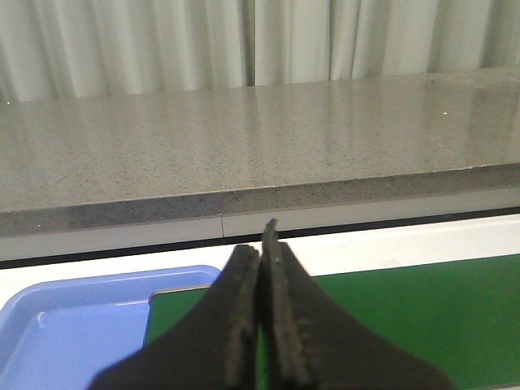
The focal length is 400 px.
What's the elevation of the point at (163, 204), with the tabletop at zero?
3.2 inches.
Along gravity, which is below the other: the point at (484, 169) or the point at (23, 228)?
The point at (23, 228).
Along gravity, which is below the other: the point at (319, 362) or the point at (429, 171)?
The point at (429, 171).
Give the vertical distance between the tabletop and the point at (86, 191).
3.6 inches.
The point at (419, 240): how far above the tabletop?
0.0 inches.
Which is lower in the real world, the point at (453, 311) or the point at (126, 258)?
The point at (126, 258).
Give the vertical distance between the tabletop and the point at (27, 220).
3.0 inches.
